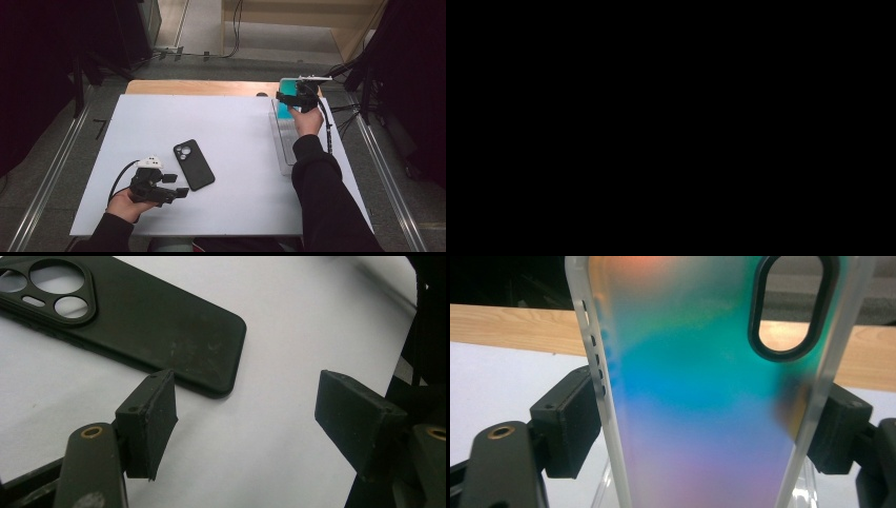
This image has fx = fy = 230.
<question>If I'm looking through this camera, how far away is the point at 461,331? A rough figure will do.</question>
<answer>384 mm.</answer>
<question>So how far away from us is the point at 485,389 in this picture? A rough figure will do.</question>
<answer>270 mm.</answer>
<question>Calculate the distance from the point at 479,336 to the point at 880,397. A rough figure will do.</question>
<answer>529 mm.</answer>
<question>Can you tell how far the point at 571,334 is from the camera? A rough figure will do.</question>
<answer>334 mm.</answer>
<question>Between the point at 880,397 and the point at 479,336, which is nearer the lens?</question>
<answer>The point at 880,397.</answer>
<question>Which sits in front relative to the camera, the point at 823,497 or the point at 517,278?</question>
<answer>The point at 823,497.</answer>
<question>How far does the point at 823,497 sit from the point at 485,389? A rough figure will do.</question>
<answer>354 mm.</answer>
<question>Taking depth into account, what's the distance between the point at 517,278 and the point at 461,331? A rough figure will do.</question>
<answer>1092 mm.</answer>
